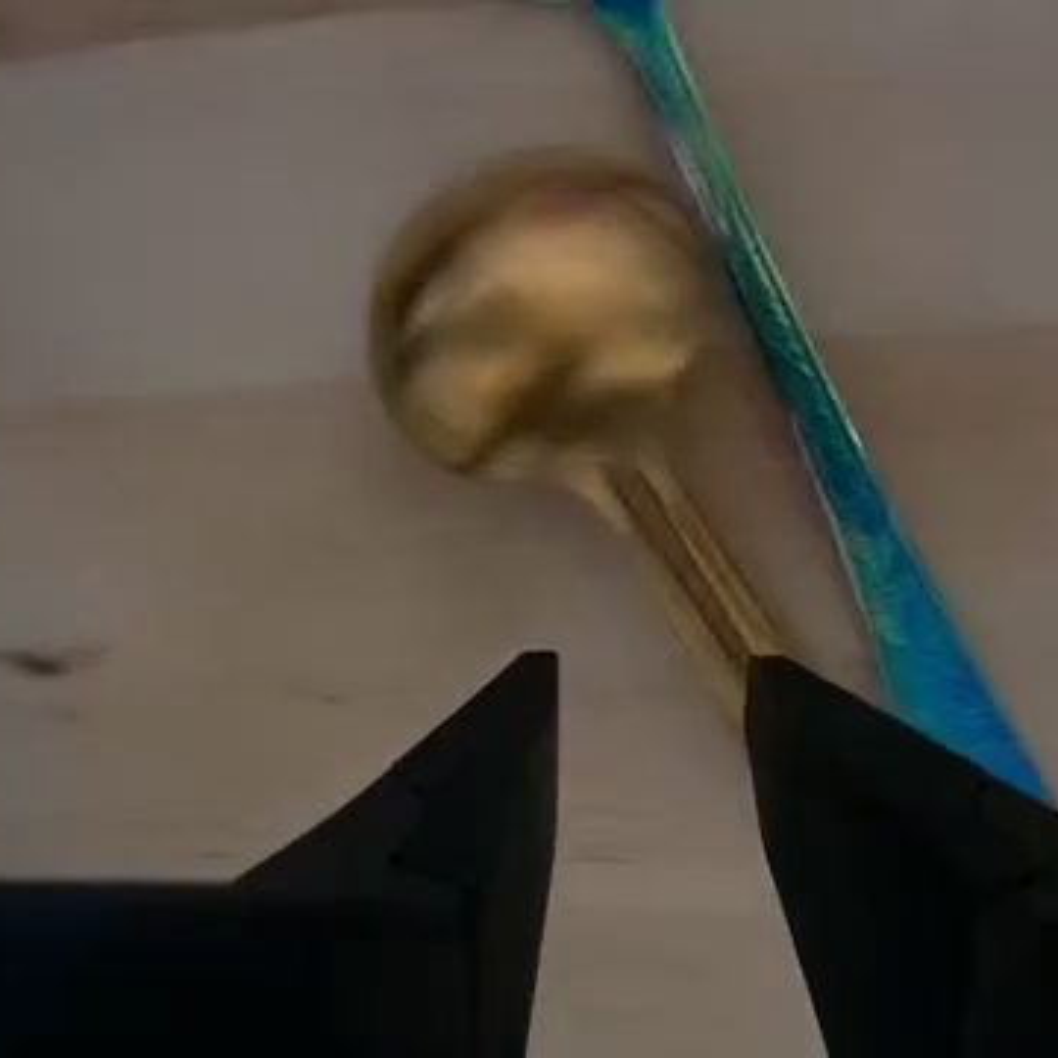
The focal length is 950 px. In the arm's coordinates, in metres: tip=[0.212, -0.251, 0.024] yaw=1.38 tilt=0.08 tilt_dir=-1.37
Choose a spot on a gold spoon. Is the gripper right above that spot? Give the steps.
Gold spoon: at (545, 307)
Going straight down, the gripper lands at: (661, 577)
Gap right in the picture ≈ -0.017 m
Gap up in the picture ≈ 0.040 m
Picture right, in the arm's axes = (cos(yaw), sin(yaw)) = (cos(1.38), sin(1.38)) = (0.190, 0.982)
Picture up, in the arm's axes = (-sin(yaw), cos(yaw)) = (-0.982, 0.190)
Move = gap right * picture right + gap up * picture up = -0.017 * (0.190, 0.982) + 0.040 * (-0.982, 0.190) = (-0.043, -0.009) m
Target = tip + move = (0.212, -0.251) + (-0.043, -0.009) = (0.169, -0.260) m
Distance to move = sqrt((-0.043)^2 + (-0.009)^2) = 0.044 m
Lined up (within 0.02 m)? 0.044 >= 0.02, so no
